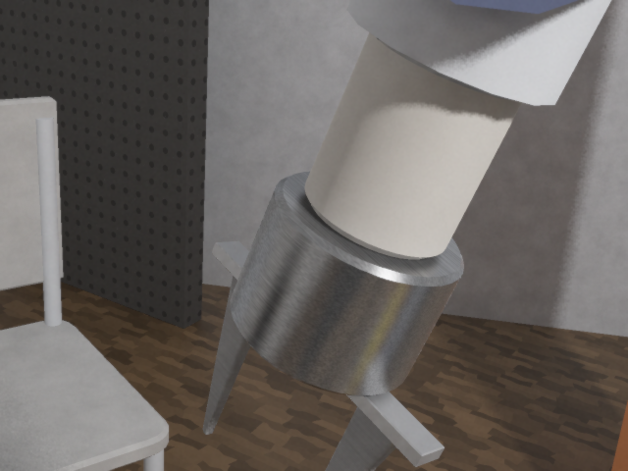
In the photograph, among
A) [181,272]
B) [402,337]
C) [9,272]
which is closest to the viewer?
[402,337]

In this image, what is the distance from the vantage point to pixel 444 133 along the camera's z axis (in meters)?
0.260

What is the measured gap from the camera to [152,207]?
94.18 inches

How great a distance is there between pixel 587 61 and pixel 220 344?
2208mm

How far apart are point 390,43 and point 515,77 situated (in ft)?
0.123

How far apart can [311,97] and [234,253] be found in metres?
2.188

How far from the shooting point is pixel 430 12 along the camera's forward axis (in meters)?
0.239

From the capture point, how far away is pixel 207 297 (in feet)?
8.753

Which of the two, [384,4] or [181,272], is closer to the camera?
[384,4]

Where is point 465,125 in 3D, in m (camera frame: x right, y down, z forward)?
(0.046, -0.034, 0.259)

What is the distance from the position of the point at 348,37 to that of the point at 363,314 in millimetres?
2230

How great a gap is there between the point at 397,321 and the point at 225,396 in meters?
0.115

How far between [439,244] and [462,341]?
2277 mm

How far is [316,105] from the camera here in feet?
8.227

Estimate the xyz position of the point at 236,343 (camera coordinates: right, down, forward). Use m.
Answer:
(-0.032, 0.045, 0.354)

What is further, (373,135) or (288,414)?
(288,414)

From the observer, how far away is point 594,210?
98.19 inches

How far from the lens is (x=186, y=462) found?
1.877 metres

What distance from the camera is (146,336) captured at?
2407 millimetres

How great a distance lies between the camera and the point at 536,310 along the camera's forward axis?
262.8 cm

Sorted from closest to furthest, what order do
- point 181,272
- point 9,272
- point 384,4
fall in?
point 384,4 → point 9,272 → point 181,272

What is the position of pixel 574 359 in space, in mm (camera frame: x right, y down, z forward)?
(750, 358, 2451)

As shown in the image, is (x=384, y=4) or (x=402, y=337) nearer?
(x=384, y=4)
